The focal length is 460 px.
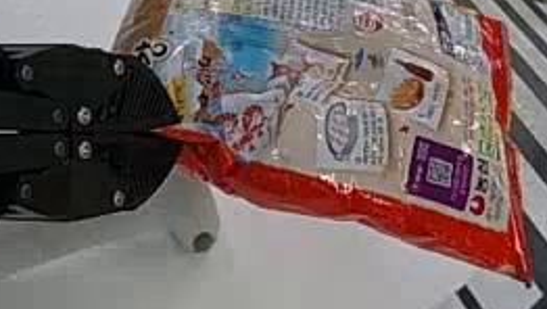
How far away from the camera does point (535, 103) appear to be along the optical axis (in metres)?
3.021

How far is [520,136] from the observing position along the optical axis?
2571 millimetres

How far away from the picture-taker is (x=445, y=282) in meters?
0.459

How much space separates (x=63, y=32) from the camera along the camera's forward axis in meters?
0.427

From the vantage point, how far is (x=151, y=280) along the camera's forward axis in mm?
331

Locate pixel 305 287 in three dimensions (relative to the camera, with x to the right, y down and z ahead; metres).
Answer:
(0.028, 0.110, 0.383)

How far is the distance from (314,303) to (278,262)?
0.146ft

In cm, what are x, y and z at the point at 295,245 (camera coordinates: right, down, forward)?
(2.0, 8.0, 40.4)

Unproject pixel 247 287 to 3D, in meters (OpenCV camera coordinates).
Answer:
(-0.019, 0.102, 0.360)

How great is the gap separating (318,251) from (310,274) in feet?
0.085

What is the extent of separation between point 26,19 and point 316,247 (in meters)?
0.327

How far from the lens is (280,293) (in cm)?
37.0

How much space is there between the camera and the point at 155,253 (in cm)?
34.4

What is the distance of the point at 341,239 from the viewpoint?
0.431 m

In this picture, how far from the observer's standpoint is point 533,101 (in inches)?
119.08
